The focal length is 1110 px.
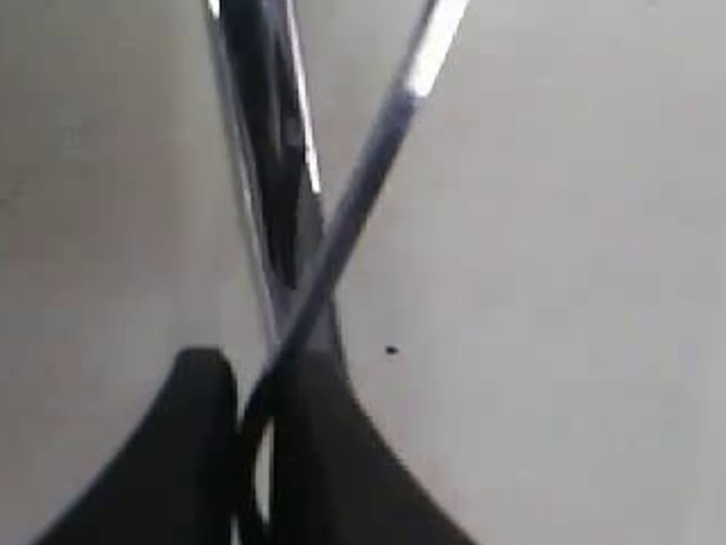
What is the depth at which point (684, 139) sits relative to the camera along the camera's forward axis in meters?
0.158

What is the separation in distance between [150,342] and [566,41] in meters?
0.072

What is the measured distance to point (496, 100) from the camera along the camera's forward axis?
0.501 ft

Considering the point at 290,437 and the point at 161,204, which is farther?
the point at 161,204

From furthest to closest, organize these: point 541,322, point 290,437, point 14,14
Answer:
point 541,322
point 14,14
point 290,437

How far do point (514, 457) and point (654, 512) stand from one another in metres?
0.024

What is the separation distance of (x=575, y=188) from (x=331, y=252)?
0.035 m

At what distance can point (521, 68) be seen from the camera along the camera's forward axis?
0.497ft

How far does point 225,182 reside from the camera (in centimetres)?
15.3

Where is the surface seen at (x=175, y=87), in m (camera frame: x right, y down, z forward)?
(-0.025, -0.025, 0.146)

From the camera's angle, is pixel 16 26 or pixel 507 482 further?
pixel 507 482

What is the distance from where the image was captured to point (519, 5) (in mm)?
148

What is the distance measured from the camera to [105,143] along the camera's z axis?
148mm

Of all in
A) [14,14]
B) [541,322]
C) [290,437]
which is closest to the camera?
[290,437]

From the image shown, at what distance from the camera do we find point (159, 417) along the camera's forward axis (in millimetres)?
100

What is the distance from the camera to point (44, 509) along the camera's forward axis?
0.560 ft

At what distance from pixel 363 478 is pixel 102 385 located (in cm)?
8.1

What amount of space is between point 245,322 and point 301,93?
3.5 centimetres

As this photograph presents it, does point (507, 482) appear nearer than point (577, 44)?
No

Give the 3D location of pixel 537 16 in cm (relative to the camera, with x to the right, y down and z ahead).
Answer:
(2.3, -3.4, 14.9)

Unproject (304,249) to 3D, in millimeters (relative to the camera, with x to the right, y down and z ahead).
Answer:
(-8, -3, 158)

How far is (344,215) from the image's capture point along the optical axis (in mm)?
157

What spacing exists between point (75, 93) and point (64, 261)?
0.081 ft
